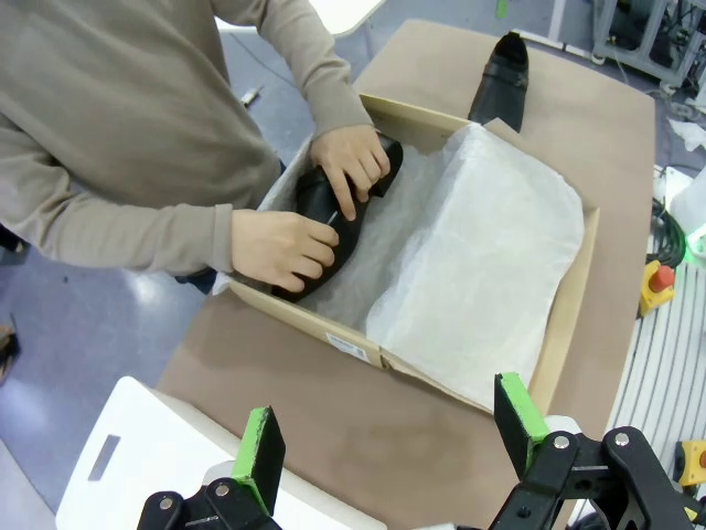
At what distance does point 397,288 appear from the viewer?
1.343 feet

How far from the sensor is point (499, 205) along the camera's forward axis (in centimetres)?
42.6

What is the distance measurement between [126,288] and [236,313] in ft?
4.65

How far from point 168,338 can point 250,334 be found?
119.7 cm

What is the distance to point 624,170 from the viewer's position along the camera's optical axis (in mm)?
568

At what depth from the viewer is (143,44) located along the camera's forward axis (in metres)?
0.36

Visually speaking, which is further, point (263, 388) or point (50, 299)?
point (50, 299)

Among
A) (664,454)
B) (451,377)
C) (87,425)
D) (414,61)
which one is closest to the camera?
(451,377)

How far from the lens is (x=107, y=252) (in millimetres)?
387

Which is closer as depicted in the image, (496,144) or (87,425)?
(496,144)

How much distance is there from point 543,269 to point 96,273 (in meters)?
1.99

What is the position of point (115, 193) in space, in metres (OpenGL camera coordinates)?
(-0.332, 0.124, -0.460)

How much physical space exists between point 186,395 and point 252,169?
37.5cm

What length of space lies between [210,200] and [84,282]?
1.61 metres

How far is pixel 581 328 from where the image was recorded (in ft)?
1.60

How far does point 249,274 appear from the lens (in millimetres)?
431

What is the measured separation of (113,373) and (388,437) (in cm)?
154.7

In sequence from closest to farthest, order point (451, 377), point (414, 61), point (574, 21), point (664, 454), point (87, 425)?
point (451, 377) < point (664, 454) < point (414, 61) < point (87, 425) < point (574, 21)

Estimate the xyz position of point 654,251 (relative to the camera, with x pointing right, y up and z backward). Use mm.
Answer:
(553, 64, -608)

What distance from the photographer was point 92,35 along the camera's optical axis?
30.7cm

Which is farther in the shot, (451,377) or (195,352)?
(195,352)

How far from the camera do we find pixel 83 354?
5.091ft

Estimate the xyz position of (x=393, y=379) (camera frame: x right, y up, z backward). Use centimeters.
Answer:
(4.1, -12.0, -49.9)
